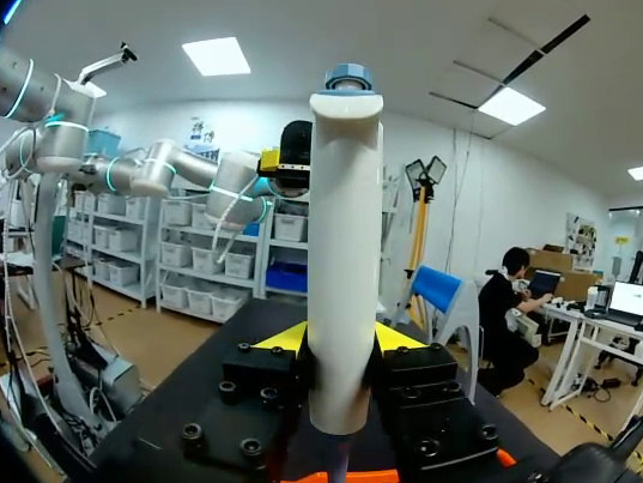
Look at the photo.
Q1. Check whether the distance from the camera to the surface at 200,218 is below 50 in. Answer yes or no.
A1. no

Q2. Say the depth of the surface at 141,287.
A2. about 226.3 cm

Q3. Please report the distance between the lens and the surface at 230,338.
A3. about 64.5 cm

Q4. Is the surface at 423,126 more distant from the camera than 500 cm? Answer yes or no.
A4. no

